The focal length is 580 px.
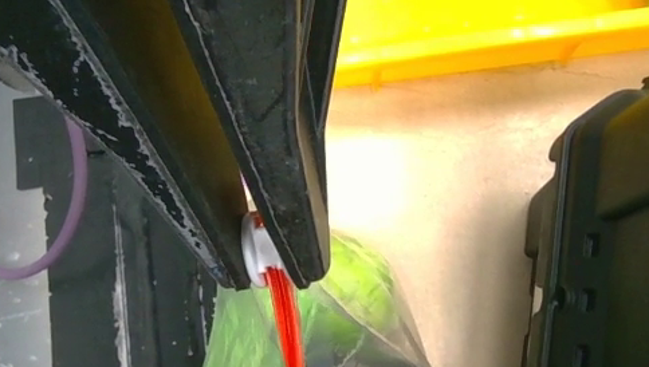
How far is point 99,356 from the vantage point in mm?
358

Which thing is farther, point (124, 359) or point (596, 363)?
point (124, 359)

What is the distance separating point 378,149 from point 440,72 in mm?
65

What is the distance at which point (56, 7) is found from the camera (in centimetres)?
6.9

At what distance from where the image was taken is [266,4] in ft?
0.228

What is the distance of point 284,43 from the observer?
73mm

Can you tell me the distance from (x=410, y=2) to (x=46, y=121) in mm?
266

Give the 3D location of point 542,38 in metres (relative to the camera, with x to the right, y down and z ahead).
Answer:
(0.125, -0.083, 0.346)

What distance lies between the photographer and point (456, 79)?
40.8 cm

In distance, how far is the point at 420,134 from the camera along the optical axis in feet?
1.309

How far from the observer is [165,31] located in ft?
0.292

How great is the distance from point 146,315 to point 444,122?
9.24 inches

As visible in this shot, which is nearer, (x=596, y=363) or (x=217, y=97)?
(x=217, y=97)

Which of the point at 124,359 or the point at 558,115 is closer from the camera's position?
the point at 124,359

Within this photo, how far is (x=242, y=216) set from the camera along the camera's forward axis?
0.366ft

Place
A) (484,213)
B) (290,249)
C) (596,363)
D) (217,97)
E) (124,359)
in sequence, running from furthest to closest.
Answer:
(484,213) > (124,359) > (596,363) > (290,249) > (217,97)

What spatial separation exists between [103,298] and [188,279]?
5.6 centimetres

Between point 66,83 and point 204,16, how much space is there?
0.022m

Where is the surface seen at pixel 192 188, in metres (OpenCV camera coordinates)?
(-0.021, 0.001, 0.093)

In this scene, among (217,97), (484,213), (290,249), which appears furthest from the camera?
(484,213)

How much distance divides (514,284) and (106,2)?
34.4 cm

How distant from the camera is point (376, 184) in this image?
1.282 feet

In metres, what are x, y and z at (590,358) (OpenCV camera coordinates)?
(0.109, 0.072, 0.235)
